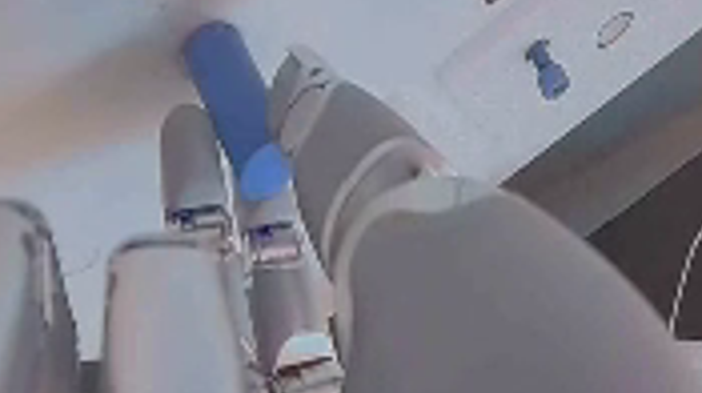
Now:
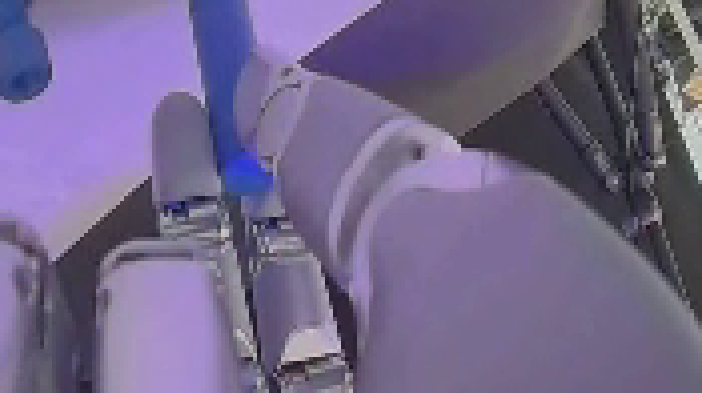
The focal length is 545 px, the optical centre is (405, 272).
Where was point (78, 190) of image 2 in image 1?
[483, 172]
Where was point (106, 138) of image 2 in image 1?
[515, 135]
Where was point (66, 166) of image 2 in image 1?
[488, 153]
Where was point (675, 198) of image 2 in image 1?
out of view
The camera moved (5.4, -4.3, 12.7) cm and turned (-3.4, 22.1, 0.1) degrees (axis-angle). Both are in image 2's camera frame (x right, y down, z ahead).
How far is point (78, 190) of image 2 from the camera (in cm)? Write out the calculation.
Same point in image 1: (483, 172)
Lens distortion: too large to triangulate
Depth by eye ≈ 20.1 cm
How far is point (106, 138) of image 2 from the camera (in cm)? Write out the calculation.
Same point in image 1: (515, 135)
Lens distortion: too large to triangulate
Depth by eye ≈ 18.3 cm
